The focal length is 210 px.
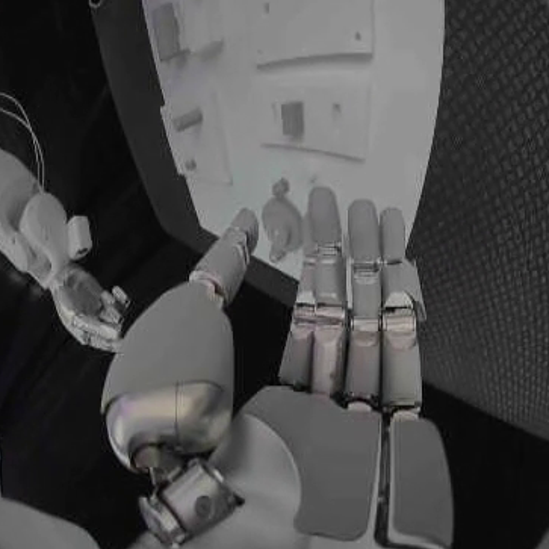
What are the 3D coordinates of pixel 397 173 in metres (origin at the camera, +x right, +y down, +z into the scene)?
(0.098, -0.065, 0.141)

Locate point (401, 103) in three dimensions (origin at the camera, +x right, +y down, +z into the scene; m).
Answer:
(0.090, -0.096, 0.111)

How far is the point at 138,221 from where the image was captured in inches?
41.36

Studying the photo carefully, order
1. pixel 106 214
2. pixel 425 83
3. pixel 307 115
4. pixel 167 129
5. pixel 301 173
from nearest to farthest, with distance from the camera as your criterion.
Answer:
1. pixel 425 83
2. pixel 307 115
3. pixel 301 173
4. pixel 167 129
5. pixel 106 214

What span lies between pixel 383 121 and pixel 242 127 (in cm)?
14.9

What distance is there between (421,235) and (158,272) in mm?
1121

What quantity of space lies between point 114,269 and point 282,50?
1276 millimetres

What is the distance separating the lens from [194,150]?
0.263 metres

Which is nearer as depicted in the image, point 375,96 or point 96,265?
point 375,96

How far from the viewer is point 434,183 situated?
12.6 cm

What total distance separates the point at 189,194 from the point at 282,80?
0.284m

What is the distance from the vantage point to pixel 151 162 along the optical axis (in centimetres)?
41.4

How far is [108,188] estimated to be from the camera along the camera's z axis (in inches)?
33.72

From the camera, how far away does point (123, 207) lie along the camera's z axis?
3.130ft

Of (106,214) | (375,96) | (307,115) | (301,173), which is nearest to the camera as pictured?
(375,96)

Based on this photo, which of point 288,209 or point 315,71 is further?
point 288,209

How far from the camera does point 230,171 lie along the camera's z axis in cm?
25.9

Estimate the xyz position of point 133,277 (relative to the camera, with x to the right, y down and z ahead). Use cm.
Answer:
(-80.4, 1.5, 102.4)

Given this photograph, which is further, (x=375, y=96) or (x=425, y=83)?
(x=375, y=96)

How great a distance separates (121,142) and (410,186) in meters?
1.266

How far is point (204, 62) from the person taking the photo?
0.184 metres

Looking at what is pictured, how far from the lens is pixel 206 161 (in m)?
0.263

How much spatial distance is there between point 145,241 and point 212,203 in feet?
3.447
